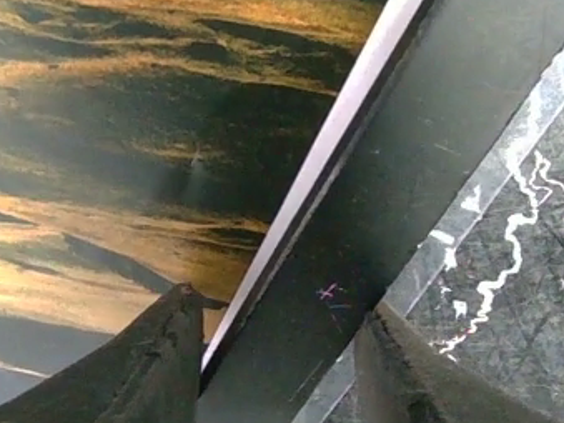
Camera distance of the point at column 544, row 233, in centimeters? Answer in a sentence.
The point at column 544, row 233 is at a depth of 15.3 centimeters.
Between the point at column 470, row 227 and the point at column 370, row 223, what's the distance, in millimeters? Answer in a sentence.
The estimated distance from the point at column 370, row 223 to the point at column 470, row 227 is 43 millimeters.
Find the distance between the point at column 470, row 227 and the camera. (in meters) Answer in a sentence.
From the viewpoint of this photo, the point at column 470, row 227 is 0.151 meters away.
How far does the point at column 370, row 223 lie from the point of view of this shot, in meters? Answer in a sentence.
In this image, the depth of the point at column 370, row 223 is roughly 0.117 meters.
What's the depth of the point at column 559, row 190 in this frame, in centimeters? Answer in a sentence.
Measured from the camera, the point at column 559, row 190 is 14.6 centimeters away.
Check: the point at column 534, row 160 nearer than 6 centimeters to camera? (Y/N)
N
